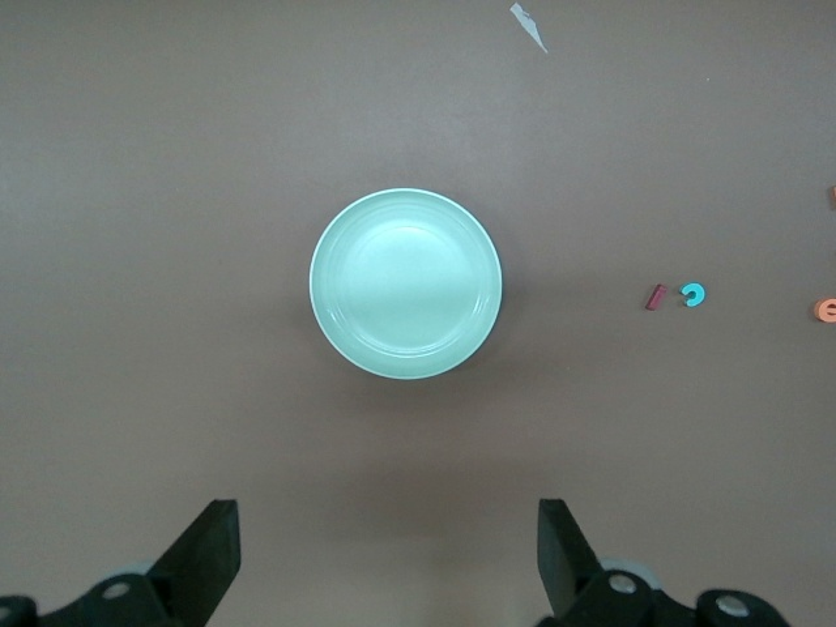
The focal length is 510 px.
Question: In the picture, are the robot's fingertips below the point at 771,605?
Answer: no

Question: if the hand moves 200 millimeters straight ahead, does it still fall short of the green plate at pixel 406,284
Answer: yes

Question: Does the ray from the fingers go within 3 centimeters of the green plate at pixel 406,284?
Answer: no

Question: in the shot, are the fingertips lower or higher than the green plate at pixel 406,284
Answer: lower

